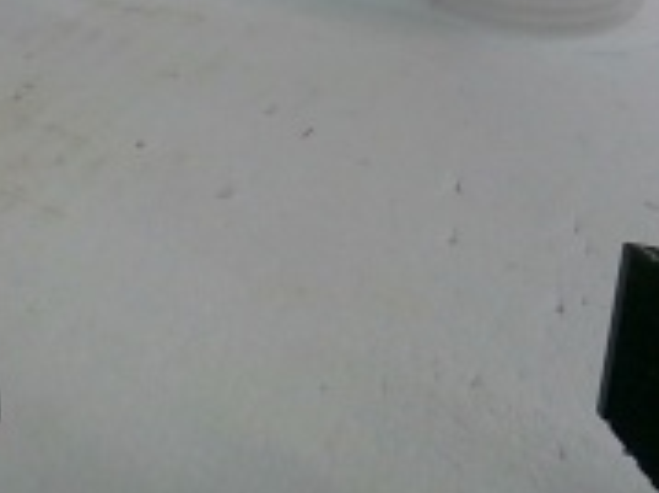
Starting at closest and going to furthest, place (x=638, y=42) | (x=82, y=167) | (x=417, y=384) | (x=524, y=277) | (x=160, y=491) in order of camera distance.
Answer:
1. (x=160, y=491)
2. (x=417, y=384)
3. (x=524, y=277)
4. (x=82, y=167)
5. (x=638, y=42)

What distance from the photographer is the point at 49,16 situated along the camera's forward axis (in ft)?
0.849

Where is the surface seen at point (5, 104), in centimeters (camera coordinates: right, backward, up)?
(-9.3, -21.9, 4.1)

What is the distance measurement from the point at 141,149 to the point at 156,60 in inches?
1.80

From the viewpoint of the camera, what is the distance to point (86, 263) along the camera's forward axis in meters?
0.171

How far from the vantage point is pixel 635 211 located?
19.2 cm

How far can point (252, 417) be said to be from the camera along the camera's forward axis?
143mm

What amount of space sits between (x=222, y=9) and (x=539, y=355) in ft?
0.537

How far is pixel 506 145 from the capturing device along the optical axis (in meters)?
0.210

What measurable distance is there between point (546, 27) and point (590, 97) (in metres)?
0.038

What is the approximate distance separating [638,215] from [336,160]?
7.0cm

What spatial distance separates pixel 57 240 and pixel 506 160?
0.362 feet

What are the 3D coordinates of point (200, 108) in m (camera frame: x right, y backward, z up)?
(-0.036, -0.219, 0.038)

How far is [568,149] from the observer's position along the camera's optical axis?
0.210m

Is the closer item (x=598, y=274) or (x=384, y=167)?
(x=598, y=274)

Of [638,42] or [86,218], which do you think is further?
[638,42]

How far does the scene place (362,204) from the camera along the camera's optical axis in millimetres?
190

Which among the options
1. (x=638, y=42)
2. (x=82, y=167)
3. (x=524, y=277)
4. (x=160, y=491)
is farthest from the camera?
(x=638, y=42)

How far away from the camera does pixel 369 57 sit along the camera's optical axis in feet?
0.795

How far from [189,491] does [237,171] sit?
3.52 inches

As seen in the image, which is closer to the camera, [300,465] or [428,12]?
[300,465]

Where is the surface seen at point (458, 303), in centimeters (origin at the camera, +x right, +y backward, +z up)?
(2.5, -16.8, -1.2)

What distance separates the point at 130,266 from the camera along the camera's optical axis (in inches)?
6.74
